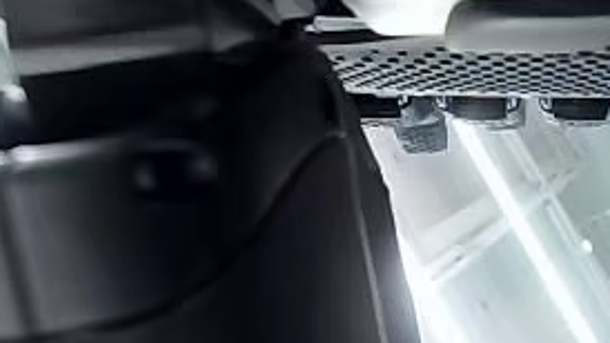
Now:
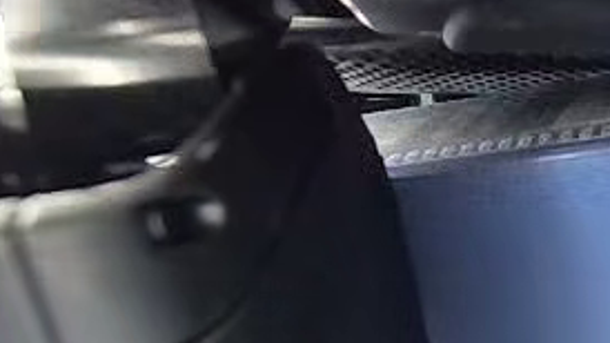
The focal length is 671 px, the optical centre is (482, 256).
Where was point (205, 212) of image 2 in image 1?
moved
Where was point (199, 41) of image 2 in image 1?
moved
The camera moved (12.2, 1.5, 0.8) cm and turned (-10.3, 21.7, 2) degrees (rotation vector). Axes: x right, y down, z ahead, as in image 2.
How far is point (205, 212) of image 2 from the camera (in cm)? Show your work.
Match in image 1: it moved, so can't triangulate
Depth by eye: about 3.8 cm
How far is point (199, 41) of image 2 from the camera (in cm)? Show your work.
Match in image 1: it moved, so can't triangulate
Depth by eye: about 4.3 cm
